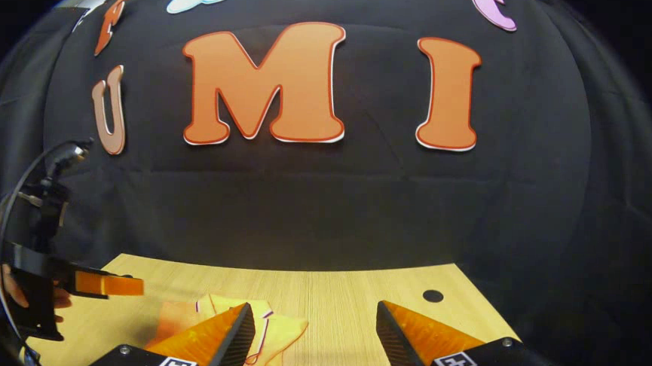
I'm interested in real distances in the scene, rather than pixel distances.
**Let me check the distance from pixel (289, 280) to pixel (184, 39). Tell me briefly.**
Just about 73.0 centimeters.

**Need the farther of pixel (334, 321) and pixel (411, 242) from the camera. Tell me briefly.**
Pixel (411, 242) is further.

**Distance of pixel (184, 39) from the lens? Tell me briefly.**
Estimated at 40.2 centimeters.

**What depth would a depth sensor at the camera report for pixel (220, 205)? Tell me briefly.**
The camera is 53.1 centimeters from pixel (220, 205).

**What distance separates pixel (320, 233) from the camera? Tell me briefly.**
56.2 centimeters.

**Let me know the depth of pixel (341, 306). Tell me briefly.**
Around 45.9 centimeters.

